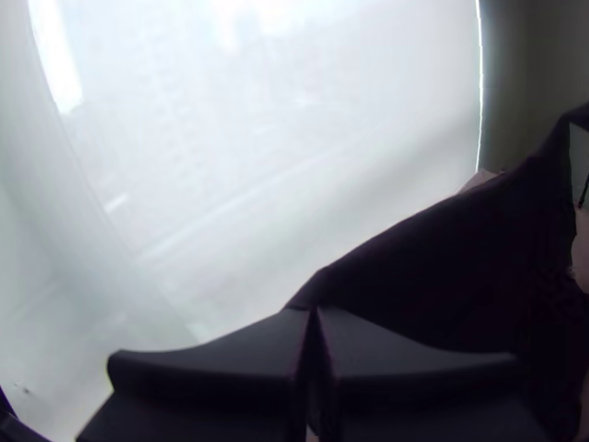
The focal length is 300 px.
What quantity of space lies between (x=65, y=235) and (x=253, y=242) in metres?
0.335

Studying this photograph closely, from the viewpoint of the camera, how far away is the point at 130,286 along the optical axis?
43.5cm

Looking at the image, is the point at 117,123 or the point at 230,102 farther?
the point at 230,102

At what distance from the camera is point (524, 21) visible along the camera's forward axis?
689 mm

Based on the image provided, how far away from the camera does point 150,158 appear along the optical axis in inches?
15.34

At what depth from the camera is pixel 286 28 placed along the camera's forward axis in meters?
0.424

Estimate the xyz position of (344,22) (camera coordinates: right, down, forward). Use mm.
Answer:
(89, -381, 478)

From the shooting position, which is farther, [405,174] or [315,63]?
[405,174]

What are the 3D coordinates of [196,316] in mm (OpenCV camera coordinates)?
(-192, 182, 539)

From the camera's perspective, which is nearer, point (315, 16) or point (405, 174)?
point (315, 16)

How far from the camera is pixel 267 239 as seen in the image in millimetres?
574

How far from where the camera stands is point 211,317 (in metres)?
0.562

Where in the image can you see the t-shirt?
[471,261]

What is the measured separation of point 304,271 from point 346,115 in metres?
0.353

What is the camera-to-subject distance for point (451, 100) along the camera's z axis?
79.1 centimetres

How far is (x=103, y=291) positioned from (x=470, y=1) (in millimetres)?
1269

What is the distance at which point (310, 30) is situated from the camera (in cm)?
44.8

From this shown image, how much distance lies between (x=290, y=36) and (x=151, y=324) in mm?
555
